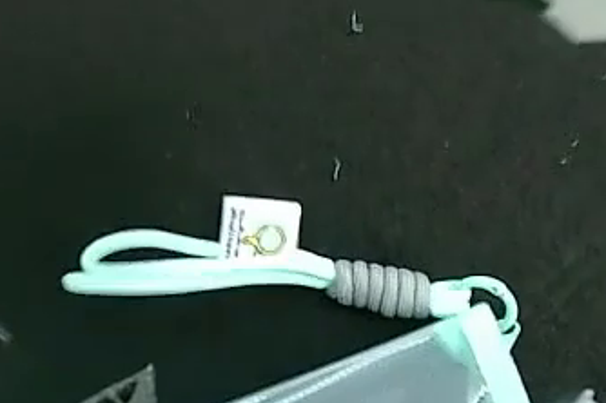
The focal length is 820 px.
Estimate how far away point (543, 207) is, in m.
0.28
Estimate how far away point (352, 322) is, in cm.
29.6
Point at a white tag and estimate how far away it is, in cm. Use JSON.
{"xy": [260, 226], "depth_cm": 31.4}
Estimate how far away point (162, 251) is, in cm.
32.6
